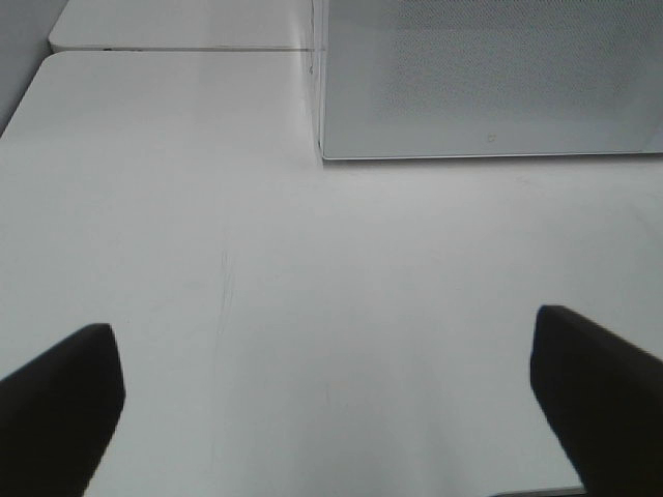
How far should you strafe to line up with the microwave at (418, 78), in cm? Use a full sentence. Relative to the jaws, the side-to-side position of the microwave is 8.8 centimeters right.
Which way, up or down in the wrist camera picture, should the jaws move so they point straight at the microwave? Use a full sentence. From the wrist cam's viewpoint, getting the tool on the microwave means going up.
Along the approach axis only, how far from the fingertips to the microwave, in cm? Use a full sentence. Counting only the direction the gripper points, the microwave is ahead of the jaw tips by 39.4 centimeters.
